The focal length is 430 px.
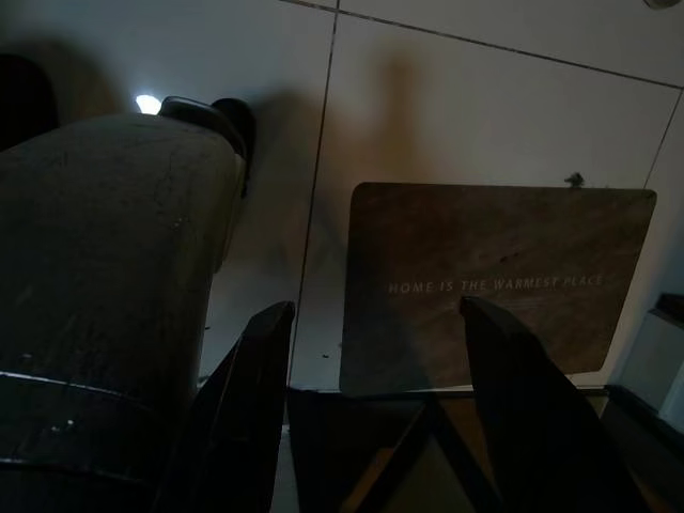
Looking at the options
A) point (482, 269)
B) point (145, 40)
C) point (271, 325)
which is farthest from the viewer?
point (482, 269)

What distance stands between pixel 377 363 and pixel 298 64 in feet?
1.56

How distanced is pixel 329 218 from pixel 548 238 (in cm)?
36.8

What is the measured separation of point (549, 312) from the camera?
755 millimetres

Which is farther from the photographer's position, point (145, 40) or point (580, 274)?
point (580, 274)

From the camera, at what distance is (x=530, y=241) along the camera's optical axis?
706mm

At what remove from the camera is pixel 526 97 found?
0.63m

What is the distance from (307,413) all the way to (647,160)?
67.9 centimetres

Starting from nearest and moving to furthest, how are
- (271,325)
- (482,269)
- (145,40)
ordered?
(271,325) → (145,40) → (482,269)

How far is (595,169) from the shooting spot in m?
0.69

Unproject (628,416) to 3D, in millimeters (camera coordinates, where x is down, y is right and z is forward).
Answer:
(310, 529, 802)

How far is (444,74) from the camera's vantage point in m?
0.59

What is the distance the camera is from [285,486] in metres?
0.54

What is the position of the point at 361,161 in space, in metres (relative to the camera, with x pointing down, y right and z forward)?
(-0.125, 0.025, 0.616)

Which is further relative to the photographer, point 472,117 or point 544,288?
point 544,288

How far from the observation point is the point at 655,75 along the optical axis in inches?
25.85

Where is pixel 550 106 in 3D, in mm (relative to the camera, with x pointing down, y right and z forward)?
(-213, 306, 640)

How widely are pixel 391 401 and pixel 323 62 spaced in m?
0.55

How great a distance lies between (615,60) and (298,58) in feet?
1.53

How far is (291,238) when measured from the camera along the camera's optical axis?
63.5cm

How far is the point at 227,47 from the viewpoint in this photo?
538 millimetres

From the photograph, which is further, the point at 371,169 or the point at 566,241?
the point at 566,241

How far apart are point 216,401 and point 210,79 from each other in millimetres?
551
